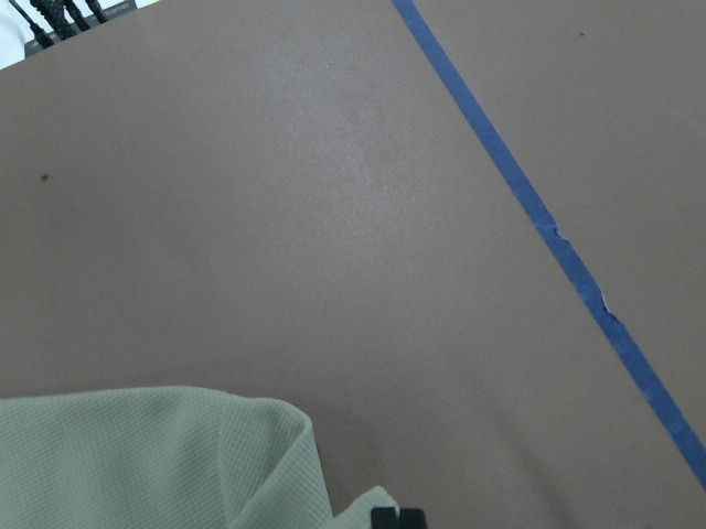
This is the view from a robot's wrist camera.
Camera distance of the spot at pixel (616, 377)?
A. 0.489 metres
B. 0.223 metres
B. 0.223 metres
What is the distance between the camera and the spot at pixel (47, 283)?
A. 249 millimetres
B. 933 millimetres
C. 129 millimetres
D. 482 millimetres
A. 249 millimetres
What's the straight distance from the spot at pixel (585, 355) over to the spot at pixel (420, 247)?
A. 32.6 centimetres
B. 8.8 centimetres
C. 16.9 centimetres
B. 8.8 centimetres
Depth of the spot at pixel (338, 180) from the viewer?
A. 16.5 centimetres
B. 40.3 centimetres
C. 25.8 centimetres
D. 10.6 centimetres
C. 25.8 centimetres
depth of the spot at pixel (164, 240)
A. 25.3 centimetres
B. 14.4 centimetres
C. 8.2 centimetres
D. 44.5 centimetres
A. 25.3 centimetres
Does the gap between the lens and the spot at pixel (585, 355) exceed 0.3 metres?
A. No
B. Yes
A. No
